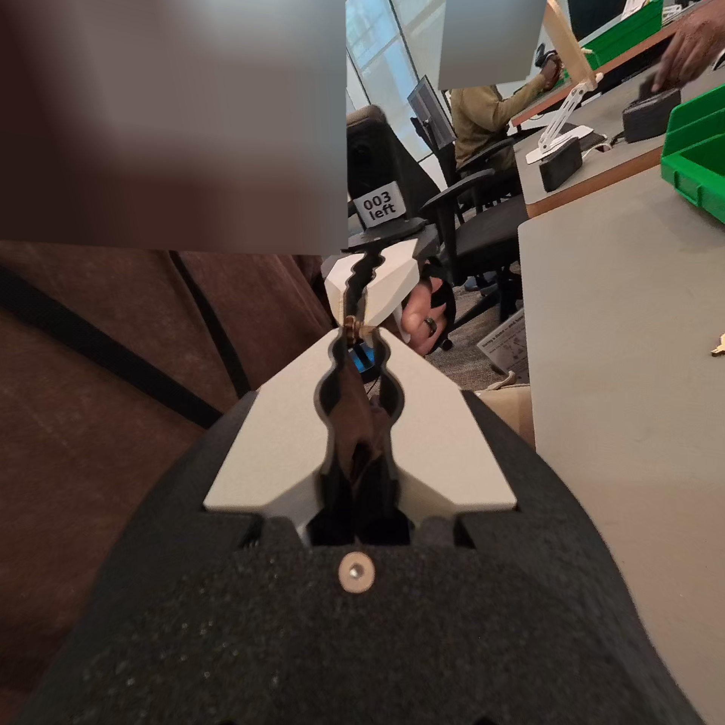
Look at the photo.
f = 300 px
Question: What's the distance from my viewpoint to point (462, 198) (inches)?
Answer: Roughly 82.6 in from the viewpoint.

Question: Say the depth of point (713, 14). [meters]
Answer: 0.548 m from the camera.

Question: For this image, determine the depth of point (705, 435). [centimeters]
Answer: I'd estimate 18.6 cm.

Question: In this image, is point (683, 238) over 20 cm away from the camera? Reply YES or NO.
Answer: YES.

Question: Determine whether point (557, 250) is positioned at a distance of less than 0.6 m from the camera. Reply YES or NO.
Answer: YES.

